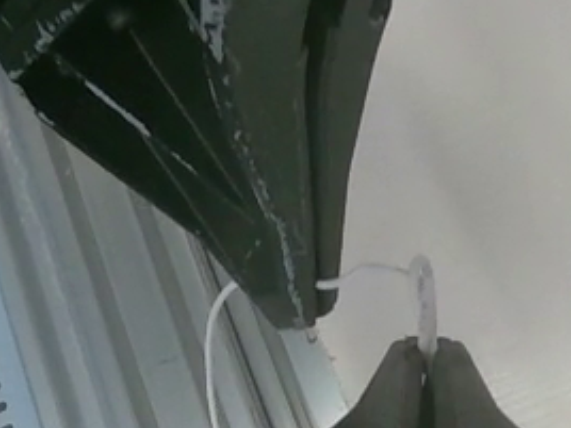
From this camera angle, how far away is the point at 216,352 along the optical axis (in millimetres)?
369

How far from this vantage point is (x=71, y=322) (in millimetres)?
389

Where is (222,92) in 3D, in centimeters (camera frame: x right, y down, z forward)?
(-0.9, -1.8, 13.2)

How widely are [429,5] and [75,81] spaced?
26.1 centimetres

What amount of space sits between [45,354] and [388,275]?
15.7 cm

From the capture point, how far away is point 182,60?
0.517ft

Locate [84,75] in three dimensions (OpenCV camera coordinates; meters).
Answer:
(-0.037, -0.025, 0.166)

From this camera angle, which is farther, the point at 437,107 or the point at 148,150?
the point at 437,107

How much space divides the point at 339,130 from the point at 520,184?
0.221 m

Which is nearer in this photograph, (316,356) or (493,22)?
(316,356)

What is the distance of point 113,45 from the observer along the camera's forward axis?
0.159 m

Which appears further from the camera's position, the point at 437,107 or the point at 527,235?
the point at 437,107

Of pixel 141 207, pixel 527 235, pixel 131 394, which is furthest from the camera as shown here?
pixel 141 207

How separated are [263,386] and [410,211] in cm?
9.9

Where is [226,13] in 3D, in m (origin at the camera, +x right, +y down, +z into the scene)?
(-0.007, -0.026, 0.114)

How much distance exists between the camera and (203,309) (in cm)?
37.7

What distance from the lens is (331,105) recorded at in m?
0.149

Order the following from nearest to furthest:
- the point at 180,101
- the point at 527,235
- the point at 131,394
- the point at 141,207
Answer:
the point at 180,101 → the point at 527,235 → the point at 131,394 → the point at 141,207

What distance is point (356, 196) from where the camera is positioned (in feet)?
1.233

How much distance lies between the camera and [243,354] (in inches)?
14.40

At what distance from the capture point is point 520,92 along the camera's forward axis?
371 millimetres

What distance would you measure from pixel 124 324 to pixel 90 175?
0.247 ft

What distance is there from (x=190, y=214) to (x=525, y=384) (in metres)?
0.201
